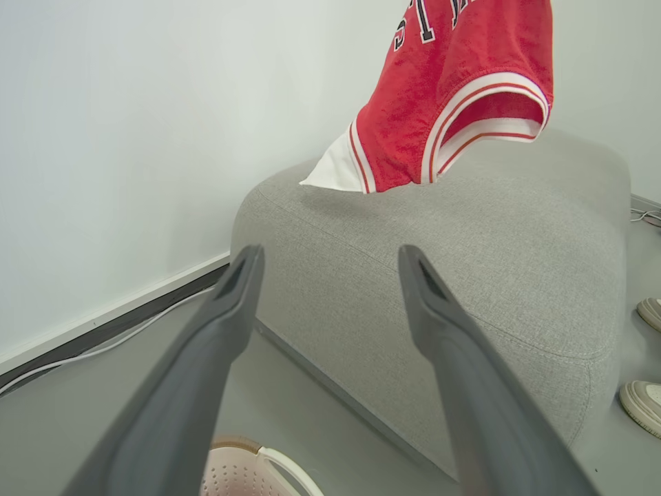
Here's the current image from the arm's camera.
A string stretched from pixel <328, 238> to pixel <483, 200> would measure 233 mm.
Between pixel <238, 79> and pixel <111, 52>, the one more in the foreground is pixel <111, 52>.
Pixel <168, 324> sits 621 mm from the camera.
